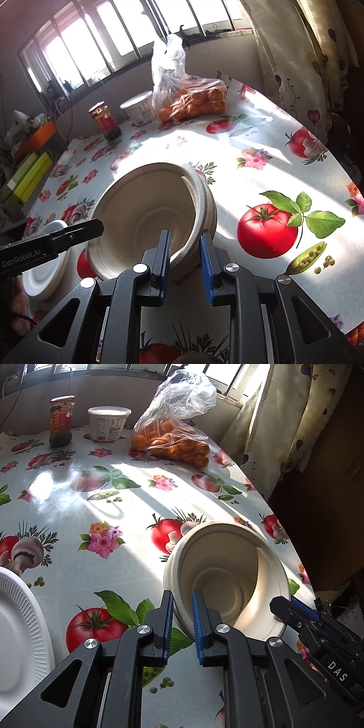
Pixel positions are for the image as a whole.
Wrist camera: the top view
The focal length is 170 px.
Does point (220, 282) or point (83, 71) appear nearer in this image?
point (220, 282)

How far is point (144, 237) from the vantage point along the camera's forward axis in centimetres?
18.6

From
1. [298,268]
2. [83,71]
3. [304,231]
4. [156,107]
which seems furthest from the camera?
[83,71]

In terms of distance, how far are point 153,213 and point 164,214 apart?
0.049 feet

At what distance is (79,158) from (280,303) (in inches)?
27.68

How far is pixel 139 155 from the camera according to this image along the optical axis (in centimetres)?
38.6

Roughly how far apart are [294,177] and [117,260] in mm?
237

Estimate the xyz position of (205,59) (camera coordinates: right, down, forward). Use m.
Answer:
(0.094, -0.498, 0.567)

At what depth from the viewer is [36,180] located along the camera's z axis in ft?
1.816

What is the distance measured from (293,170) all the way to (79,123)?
899mm

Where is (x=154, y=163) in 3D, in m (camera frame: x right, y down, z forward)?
(-0.030, -0.020, 0.184)

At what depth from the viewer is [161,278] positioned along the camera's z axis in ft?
0.234

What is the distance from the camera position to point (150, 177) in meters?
0.190

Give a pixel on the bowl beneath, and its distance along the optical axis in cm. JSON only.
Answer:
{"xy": [211, 207], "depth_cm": 13.1}

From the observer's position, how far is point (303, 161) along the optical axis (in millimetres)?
205

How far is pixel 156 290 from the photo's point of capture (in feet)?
0.213

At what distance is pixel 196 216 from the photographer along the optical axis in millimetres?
123

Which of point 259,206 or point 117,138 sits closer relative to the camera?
point 259,206
